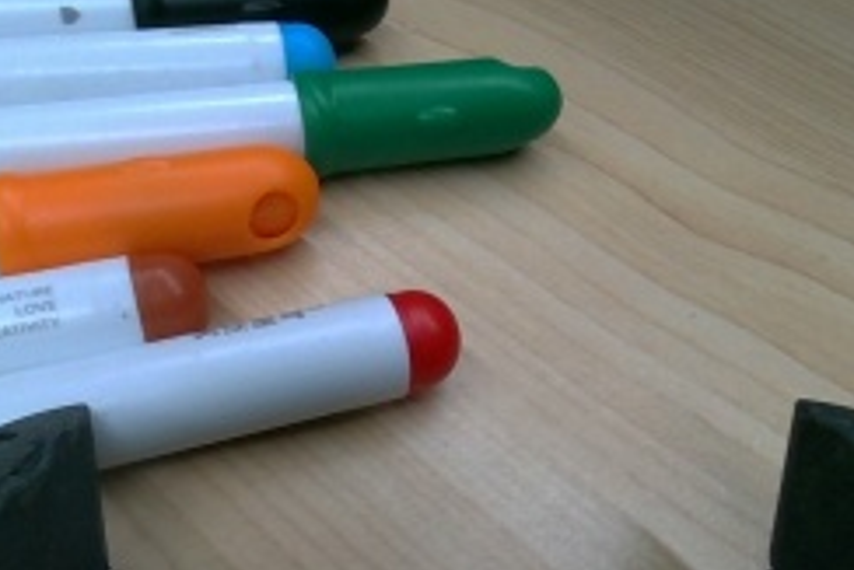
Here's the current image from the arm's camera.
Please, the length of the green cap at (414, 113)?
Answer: ~46 millimetres
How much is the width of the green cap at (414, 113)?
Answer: ~16 millimetres
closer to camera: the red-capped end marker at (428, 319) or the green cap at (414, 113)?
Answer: the red-capped end marker
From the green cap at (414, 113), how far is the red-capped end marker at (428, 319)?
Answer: ~42 millimetres
